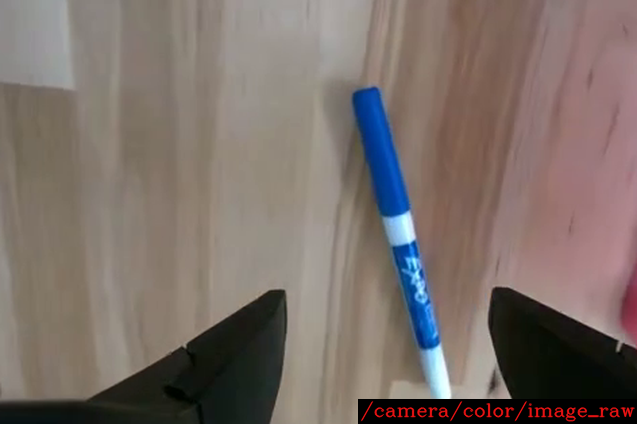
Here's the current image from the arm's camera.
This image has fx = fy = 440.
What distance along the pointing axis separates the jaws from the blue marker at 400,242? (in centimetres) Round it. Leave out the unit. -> 6
